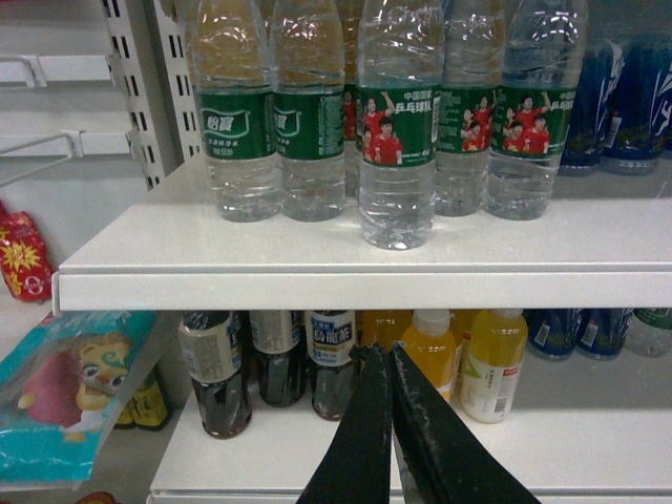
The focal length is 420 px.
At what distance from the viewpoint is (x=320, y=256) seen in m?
0.35

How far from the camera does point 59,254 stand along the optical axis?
0.72 metres

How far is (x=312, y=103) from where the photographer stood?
0.35m

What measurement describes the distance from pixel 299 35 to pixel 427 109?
121mm

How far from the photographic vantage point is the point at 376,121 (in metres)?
0.30

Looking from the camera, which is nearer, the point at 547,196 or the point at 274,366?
the point at 547,196

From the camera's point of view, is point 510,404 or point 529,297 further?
point 510,404

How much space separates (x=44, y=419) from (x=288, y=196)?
0.36 m

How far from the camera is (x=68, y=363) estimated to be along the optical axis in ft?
1.71

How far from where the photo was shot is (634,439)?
1.773ft

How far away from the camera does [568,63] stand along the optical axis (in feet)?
1.11

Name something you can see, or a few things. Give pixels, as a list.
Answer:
- water (395, 126)

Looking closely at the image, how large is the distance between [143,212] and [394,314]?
0.30 m

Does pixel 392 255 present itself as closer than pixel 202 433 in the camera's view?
Yes

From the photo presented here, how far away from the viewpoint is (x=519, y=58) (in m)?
0.34

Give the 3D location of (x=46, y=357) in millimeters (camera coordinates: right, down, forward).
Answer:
(-381, 126, 535)

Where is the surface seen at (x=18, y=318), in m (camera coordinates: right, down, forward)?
(-0.534, 0.098, 0.684)

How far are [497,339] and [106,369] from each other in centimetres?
48.2
